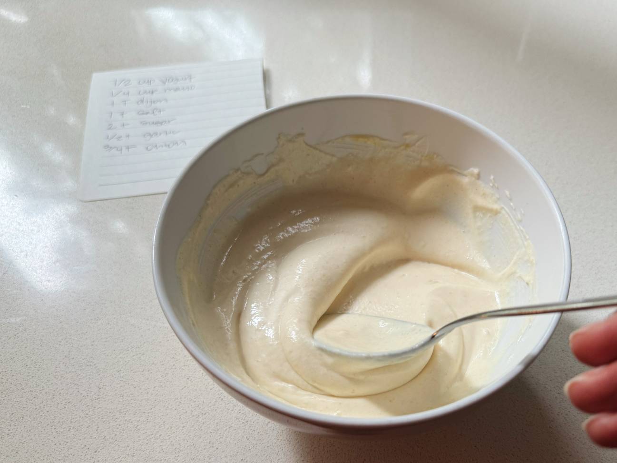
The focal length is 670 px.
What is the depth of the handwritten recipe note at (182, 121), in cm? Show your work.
Edge pixels: (84, 128), (266, 110)
Real size ≈ 9.4 cm
Size in pixels = √((266 - 84)² + (128 - 110)²) = 183 px
Distance = focal length × real size / size in pixels = 670 × 9.4 / 183 = 34.4 cm
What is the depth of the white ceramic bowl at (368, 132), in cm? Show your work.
Edge pixels: (152, 263), (570, 263)
Real size ≈ 15.9 cm
Size in pixels = 570 - 152 = 418 px
Distance = focal length × real size / size in pixels = 670 × 15.9 / 418 = 25.5 cm
